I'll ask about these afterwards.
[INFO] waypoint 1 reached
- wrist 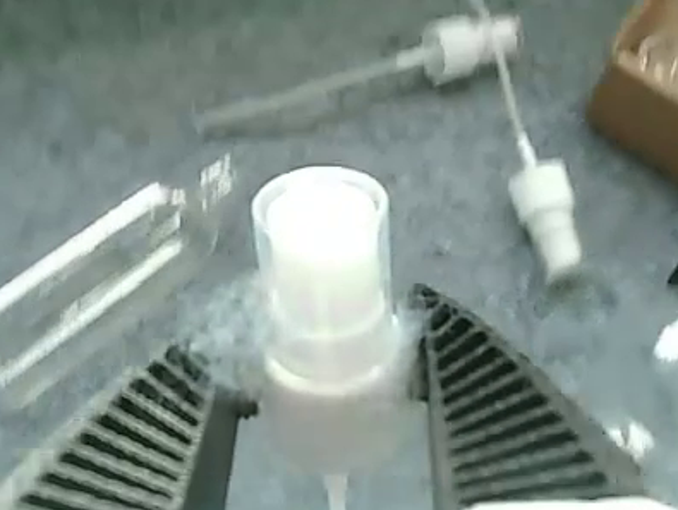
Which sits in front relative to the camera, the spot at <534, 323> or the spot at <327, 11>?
The spot at <534, 323>
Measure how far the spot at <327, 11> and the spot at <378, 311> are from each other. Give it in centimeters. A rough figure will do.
28 centimetres
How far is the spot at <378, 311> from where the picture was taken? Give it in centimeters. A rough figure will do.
11 centimetres
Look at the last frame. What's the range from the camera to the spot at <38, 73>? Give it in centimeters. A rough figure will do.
33 centimetres
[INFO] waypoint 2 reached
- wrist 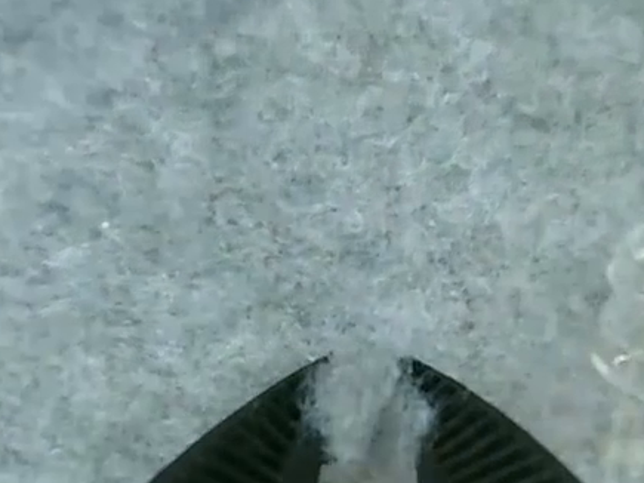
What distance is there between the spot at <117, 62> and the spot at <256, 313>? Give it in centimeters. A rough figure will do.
4 centimetres
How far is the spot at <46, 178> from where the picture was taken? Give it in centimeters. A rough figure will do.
10 centimetres
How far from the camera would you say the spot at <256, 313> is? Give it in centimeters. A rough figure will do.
11 centimetres
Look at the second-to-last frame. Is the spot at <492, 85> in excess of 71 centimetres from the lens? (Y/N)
N
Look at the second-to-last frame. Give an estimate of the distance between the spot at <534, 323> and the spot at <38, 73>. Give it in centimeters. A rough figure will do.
24 centimetres
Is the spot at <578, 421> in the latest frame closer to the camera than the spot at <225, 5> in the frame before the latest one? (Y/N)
Y
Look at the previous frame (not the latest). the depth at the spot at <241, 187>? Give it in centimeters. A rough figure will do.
32 centimetres
